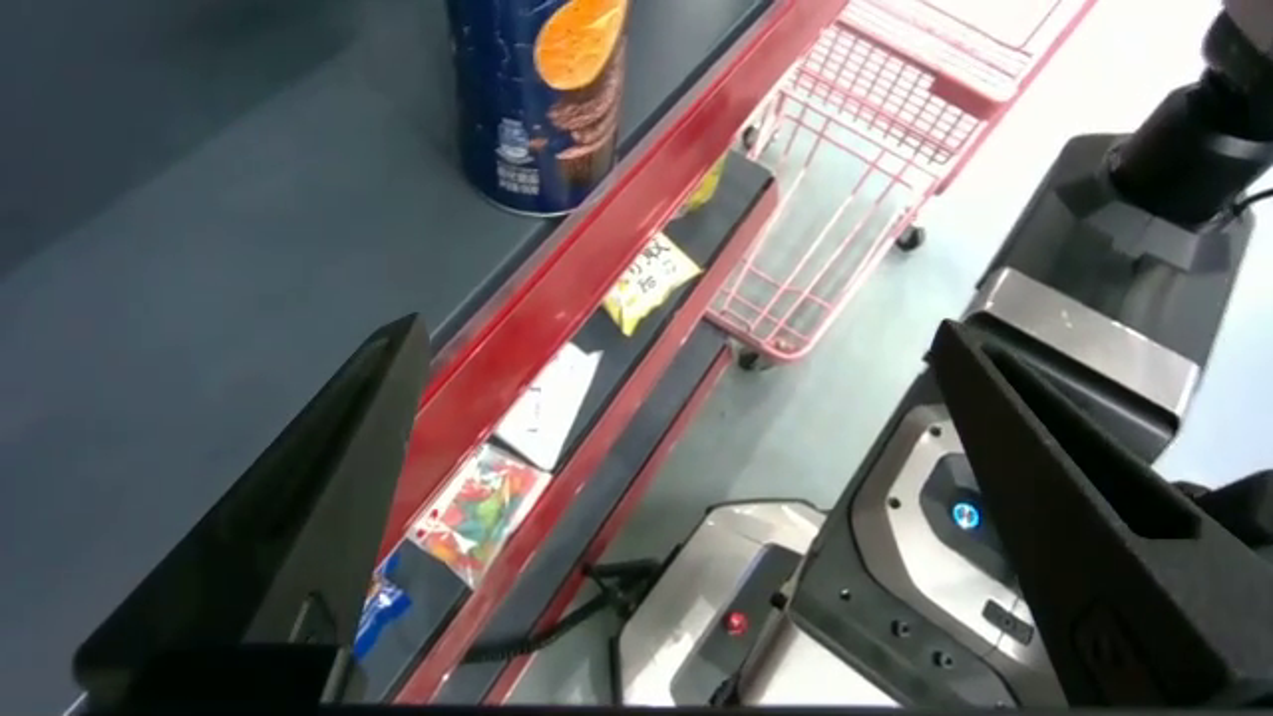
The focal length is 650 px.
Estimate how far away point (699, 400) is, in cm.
121.6
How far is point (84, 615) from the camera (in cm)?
19.0
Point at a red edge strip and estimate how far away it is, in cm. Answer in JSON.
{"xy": [422, 687], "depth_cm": 57.0}
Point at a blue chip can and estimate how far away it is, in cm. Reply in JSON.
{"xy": [538, 48], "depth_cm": 20.5}
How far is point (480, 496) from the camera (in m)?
0.613
